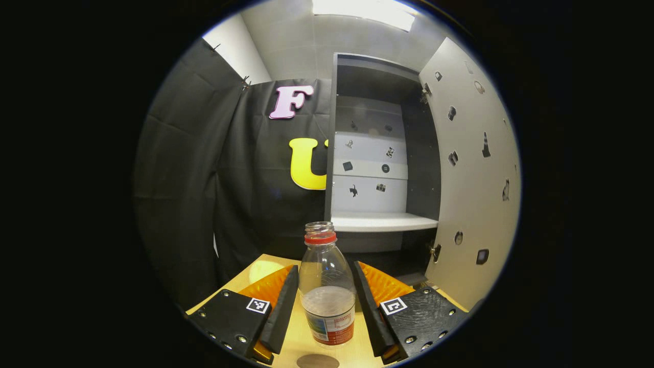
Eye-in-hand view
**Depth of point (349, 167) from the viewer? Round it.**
Roughly 68 centimetres.

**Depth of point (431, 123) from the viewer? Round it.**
Roughly 45 centimetres.

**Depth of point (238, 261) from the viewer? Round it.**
Roughly 89 centimetres.

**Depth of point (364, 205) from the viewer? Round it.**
Roughly 68 centimetres.

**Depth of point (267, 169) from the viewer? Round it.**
Roughly 89 centimetres.

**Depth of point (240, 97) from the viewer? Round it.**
Roughly 106 centimetres.

